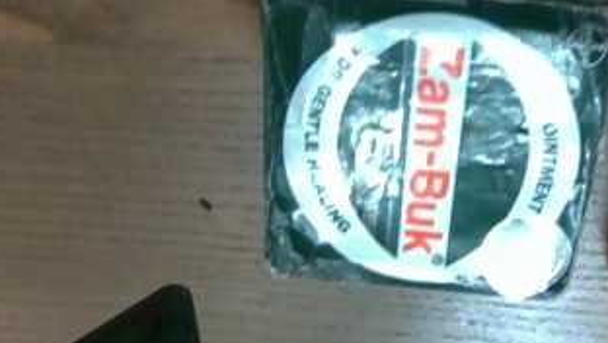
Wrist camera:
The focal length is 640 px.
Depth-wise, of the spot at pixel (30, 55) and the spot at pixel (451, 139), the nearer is the spot at pixel (451, 139).
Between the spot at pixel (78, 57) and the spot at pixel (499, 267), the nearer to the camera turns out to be the spot at pixel (499, 267).
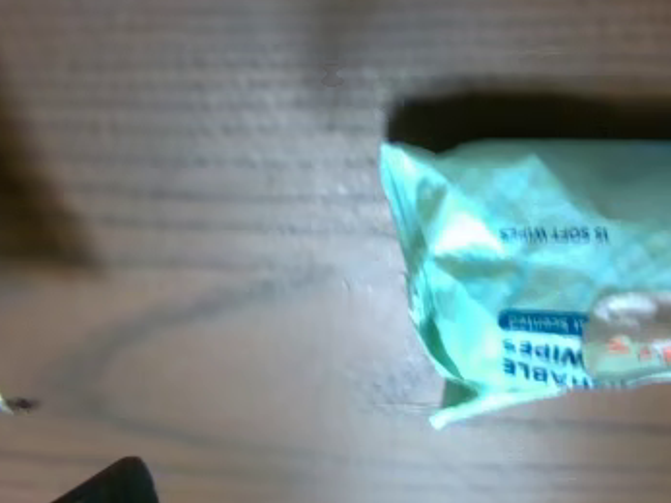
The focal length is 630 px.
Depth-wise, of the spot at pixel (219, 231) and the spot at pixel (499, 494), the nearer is the spot at pixel (219, 231).
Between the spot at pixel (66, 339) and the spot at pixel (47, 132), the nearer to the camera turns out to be the spot at pixel (47, 132).
